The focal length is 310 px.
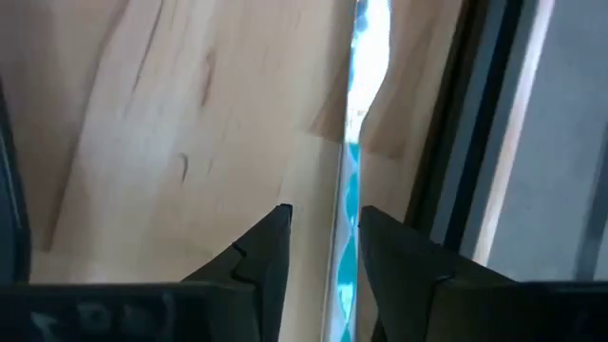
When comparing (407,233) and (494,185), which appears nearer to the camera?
(407,233)

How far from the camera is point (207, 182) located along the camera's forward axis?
122 millimetres

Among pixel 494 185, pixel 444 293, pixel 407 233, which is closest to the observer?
pixel 444 293

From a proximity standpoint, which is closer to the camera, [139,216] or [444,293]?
[444,293]

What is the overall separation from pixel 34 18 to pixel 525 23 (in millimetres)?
204

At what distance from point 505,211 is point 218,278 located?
0.138 m

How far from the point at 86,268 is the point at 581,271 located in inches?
8.70

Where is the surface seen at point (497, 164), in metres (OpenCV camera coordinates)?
(0.086, -0.002, 0.136)

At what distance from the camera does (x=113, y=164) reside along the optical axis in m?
0.118

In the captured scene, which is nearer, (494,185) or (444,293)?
(444,293)

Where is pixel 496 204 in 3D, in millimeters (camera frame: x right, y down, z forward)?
(88, 16, 139)

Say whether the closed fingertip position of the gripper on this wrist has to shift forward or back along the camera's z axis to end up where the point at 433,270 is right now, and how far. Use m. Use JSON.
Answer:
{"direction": "back", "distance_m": 0.046}

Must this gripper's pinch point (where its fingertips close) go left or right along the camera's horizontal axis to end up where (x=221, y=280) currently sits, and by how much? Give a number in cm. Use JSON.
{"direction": "left", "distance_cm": 2.6}

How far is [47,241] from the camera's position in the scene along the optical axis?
114mm

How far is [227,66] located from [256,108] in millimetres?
20

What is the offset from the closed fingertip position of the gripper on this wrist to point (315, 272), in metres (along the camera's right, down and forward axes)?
(-0.005, 0.025, 0.020)

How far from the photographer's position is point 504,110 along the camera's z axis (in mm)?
136

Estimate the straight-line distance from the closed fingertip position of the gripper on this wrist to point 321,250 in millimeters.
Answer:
25

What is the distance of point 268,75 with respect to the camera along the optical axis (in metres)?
0.126

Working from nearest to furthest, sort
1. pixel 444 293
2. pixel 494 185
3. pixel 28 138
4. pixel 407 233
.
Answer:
1. pixel 444 293
2. pixel 407 233
3. pixel 28 138
4. pixel 494 185

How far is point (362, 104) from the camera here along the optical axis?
5.07 inches

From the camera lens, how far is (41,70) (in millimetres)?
114

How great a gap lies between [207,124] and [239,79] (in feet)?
0.074

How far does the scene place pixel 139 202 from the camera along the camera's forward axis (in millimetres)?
119

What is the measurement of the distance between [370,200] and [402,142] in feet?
0.094

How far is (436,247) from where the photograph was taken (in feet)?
0.241

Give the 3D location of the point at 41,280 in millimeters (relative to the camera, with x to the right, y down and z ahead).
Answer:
(-97, 41, 113)
